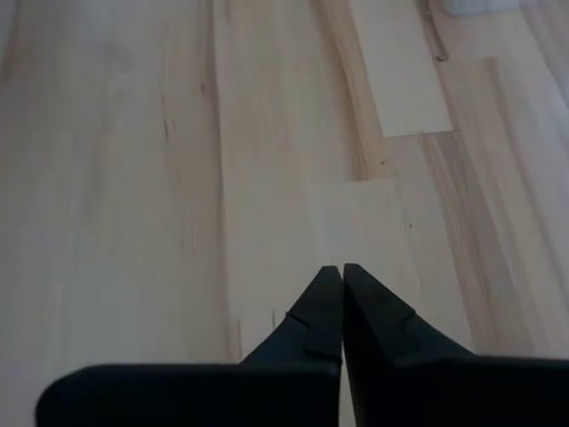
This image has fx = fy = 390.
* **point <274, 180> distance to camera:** 8.3 inches
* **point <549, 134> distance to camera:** 8.5 inches
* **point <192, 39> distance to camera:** 10.0 inches
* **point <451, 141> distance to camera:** 8.6 inches
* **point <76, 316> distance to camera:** 7.4 inches
